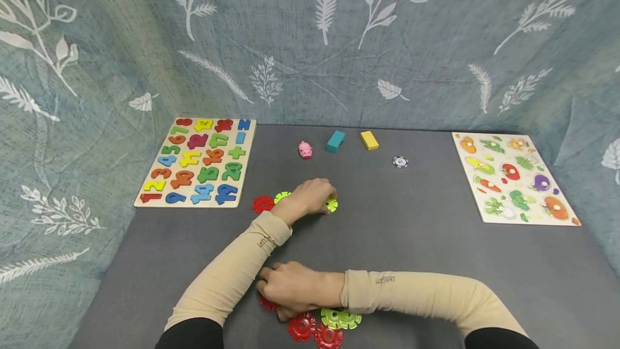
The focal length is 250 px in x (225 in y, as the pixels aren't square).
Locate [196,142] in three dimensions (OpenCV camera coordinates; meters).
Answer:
(-0.288, -0.090, 0.640)

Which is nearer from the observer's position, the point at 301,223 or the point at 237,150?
the point at 301,223

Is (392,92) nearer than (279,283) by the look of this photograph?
No

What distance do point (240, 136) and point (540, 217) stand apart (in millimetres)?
748

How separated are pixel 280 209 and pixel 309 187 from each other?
82 millimetres

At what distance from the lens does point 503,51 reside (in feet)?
1.63

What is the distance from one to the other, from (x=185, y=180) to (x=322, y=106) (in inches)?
15.31

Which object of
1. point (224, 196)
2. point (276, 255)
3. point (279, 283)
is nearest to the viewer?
point (279, 283)

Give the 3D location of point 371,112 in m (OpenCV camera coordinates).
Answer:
(0.166, -0.186, 0.657)

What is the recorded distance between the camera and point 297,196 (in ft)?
1.45

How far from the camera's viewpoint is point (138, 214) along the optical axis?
0.54 metres

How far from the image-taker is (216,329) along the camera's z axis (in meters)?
0.32

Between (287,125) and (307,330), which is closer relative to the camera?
(307,330)

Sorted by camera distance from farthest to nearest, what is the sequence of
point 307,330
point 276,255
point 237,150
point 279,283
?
point 237,150, point 276,255, point 307,330, point 279,283

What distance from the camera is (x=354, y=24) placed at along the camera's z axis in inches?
18.44

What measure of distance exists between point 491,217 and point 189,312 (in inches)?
24.05

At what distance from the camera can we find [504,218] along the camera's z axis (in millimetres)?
533

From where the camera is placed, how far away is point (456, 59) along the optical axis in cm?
52.1

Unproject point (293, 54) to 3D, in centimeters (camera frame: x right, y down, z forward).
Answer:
(-3.5, -28.3, 52.4)

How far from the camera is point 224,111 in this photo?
2.200 feet

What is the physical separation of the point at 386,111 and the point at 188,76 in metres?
0.49

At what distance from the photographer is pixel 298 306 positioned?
0.37 m

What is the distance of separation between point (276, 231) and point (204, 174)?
0.949ft
